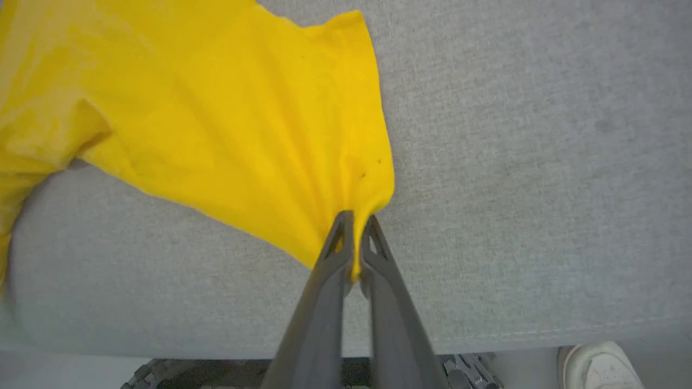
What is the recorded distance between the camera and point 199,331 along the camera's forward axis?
181mm

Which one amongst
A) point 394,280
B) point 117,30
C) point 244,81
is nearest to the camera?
point 394,280

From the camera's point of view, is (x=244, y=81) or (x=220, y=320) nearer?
(x=244, y=81)

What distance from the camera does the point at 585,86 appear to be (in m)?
0.12

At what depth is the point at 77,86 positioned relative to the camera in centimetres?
17.2

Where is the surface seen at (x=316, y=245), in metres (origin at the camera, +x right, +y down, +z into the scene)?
(-0.015, 0.026, 0.135)

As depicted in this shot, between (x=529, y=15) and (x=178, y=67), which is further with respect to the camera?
(x=178, y=67)

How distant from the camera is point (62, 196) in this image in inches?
8.24

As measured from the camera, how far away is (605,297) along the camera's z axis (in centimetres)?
11.4

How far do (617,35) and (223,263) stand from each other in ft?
0.77

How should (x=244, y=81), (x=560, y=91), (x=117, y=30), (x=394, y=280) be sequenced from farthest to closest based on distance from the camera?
(x=117, y=30) > (x=244, y=81) > (x=560, y=91) > (x=394, y=280)

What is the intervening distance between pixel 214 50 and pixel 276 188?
0.09 metres

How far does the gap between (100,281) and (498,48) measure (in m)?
0.30

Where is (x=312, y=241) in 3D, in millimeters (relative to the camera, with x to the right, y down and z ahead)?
(-18, 24, 136)

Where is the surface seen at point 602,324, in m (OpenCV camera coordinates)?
(0.113, 0.058, 0.115)

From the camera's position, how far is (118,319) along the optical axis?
0.20m

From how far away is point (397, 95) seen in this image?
13.6 centimetres

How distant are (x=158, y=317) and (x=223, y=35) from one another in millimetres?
194

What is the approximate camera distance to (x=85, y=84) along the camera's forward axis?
0.563 feet

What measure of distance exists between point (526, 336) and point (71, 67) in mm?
321

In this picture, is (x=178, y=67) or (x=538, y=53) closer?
(x=538, y=53)

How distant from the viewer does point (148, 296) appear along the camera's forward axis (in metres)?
0.19

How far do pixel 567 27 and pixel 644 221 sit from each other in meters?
0.09
